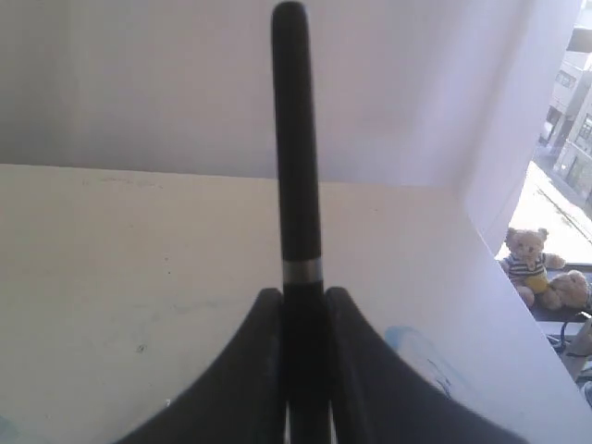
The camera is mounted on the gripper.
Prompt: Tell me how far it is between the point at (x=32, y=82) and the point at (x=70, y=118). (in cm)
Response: 6.5 cm

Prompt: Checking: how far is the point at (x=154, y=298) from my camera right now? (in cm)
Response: 45.1 cm

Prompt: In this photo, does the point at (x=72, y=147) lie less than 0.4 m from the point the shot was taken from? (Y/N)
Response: N

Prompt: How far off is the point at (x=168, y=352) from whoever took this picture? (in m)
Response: 0.398 m

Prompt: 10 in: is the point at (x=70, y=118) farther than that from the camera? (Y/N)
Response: Y

